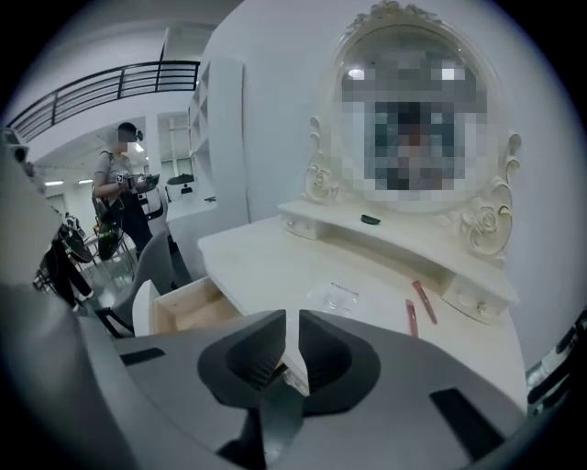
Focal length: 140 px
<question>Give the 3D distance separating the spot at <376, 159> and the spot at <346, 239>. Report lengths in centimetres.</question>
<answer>27.5 cm</answer>
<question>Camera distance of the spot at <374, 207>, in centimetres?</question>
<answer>37.0 cm</answer>
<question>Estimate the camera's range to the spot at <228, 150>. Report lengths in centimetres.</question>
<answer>82.1 cm</answer>
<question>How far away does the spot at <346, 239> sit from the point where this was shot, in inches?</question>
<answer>18.0 in</answer>
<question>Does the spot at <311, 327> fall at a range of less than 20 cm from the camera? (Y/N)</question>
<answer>Y</answer>
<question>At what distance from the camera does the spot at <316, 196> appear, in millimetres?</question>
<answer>512 mm</answer>
